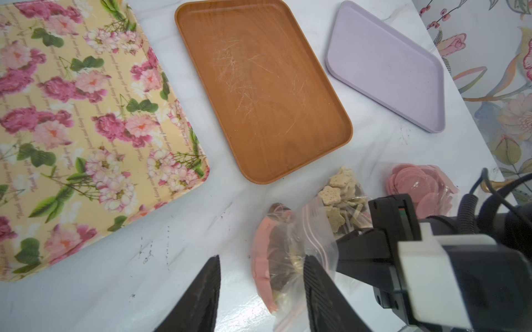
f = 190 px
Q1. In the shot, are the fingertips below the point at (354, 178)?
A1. yep

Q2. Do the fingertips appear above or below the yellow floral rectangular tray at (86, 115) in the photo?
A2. below

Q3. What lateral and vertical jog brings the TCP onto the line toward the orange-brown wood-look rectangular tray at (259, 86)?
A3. 0.7 cm left, 5.3 cm up

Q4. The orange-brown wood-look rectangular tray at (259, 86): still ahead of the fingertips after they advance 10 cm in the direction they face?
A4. yep

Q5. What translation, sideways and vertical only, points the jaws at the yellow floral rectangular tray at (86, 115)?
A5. 21.5 cm left, 3.3 cm up

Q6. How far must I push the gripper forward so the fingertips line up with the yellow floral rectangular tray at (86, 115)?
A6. about 16.3 cm

